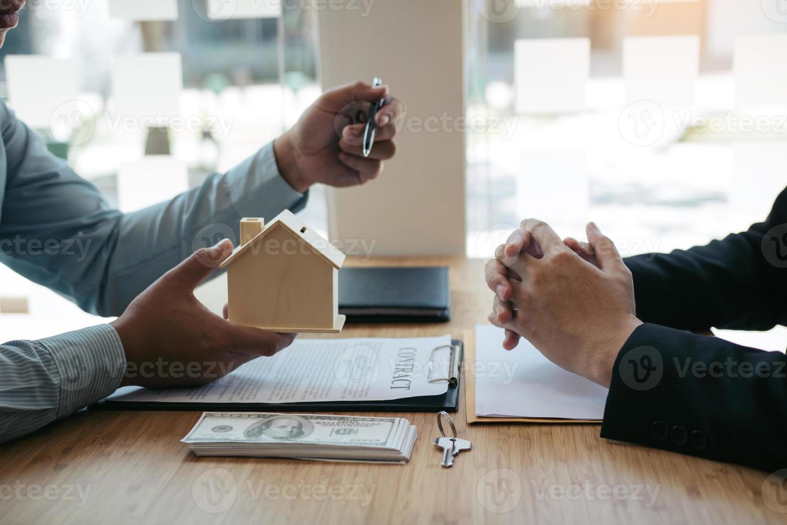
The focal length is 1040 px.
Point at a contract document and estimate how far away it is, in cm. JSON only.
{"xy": [319, 375], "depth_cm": 85.9}
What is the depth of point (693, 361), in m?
0.752
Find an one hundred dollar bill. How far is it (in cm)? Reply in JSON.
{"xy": [297, 430], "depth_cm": 75.5}
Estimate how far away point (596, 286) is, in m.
0.824
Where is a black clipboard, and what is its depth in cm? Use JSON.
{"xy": [318, 406], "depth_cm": 79.9}
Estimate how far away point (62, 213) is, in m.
1.084
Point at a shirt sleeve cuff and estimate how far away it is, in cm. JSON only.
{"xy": [86, 365], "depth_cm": 79.3}
